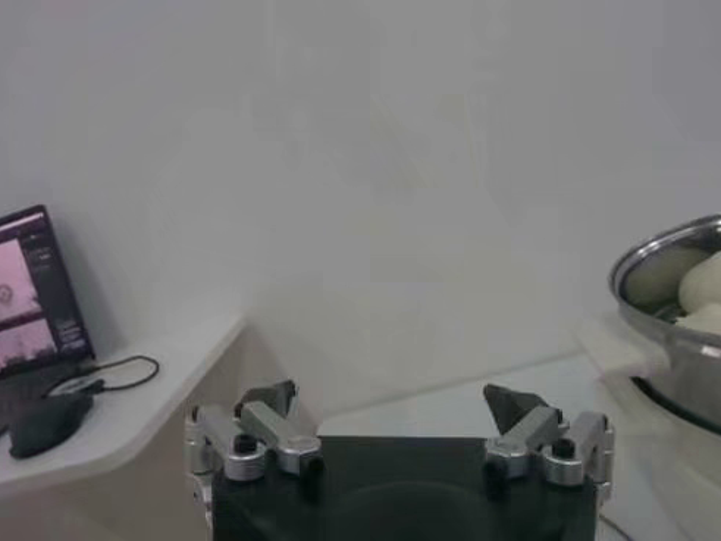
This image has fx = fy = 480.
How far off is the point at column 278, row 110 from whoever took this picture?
About 697 millimeters.

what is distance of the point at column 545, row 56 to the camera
It's about 635 millimeters away.

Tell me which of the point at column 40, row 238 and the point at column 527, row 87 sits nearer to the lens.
That would be the point at column 527, row 87.

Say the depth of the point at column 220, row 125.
The point at column 220, row 125 sits about 711 millimeters away.

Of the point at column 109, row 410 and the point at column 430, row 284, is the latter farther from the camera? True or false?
True.

